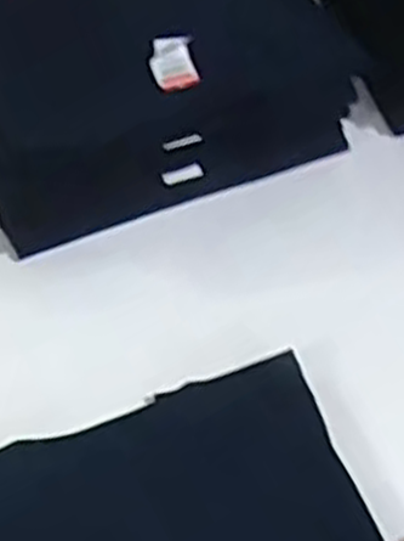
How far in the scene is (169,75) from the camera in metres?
0.72

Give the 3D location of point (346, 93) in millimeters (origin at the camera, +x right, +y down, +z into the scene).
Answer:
(119, -146, 794)

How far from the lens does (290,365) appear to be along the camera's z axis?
667 mm

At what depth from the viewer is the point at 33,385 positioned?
2.293 ft

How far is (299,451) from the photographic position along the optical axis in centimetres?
64.3

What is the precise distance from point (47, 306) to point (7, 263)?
1.88 inches

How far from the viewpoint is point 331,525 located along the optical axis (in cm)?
62.4

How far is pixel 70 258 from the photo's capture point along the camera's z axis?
72.6 cm

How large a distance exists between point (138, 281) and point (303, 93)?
21.1cm

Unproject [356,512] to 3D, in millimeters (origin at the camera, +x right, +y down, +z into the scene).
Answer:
(106, 166, 622)

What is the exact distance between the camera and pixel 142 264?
2.451ft

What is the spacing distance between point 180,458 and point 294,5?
0.40 m

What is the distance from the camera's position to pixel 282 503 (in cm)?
63.6

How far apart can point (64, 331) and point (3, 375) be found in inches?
2.37

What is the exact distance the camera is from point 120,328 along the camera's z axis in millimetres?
730

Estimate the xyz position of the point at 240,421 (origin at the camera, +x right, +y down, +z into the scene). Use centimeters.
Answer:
(2.8, 10.9, 65.2)

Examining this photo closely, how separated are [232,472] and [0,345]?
0.21 m
